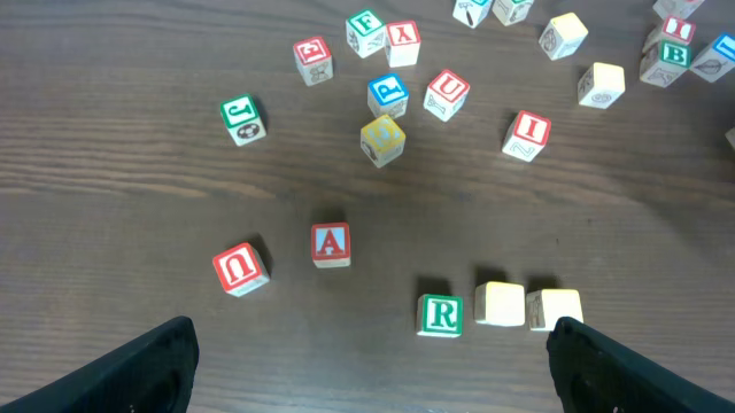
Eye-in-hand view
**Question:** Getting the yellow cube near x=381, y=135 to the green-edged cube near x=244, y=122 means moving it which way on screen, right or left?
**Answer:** Left

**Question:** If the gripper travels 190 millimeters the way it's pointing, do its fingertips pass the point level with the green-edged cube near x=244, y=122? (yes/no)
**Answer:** No

